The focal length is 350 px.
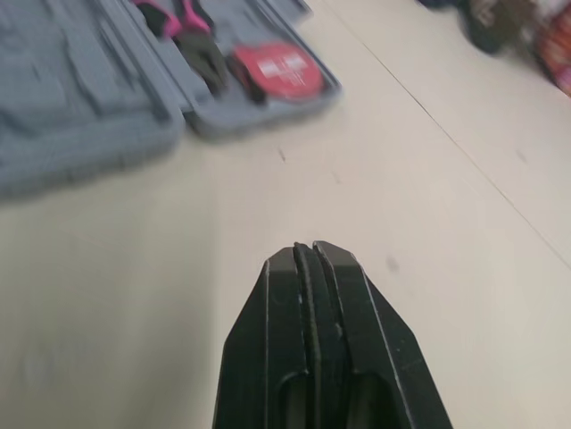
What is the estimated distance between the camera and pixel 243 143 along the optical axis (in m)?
0.23

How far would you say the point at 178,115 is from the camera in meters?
0.21

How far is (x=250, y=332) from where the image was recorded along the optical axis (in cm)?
6.4

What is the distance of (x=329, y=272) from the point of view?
7.5 cm

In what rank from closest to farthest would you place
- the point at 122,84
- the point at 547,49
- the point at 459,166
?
the point at 122,84 → the point at 459,166 → the point at 547,49

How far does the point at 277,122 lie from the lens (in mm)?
253

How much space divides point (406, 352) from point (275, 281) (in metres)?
0.03

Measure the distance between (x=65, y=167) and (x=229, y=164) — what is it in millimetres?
89

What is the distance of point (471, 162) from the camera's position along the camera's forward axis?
0.31 meters

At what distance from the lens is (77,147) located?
0.603ft

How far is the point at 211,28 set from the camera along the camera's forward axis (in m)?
0.26

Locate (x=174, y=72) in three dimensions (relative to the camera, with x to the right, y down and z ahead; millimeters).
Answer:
(-72, -92, 225)

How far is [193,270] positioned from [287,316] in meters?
0.13

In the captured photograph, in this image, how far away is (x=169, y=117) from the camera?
20.6 cm

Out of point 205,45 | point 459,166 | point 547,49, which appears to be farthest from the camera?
point 547,49

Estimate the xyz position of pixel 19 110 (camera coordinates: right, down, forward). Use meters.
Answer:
(-0.141, -0.056, 0.184)

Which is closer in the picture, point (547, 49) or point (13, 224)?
point (13, 224)

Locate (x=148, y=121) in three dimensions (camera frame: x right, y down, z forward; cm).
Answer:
(-8.0, -5.5, 20.4)

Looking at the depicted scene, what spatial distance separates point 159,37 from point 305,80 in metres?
0.10

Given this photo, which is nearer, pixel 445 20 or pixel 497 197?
pixel 497 197

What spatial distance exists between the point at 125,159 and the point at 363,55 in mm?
263

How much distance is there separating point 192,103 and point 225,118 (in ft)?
0.07

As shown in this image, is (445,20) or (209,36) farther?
(445,20)
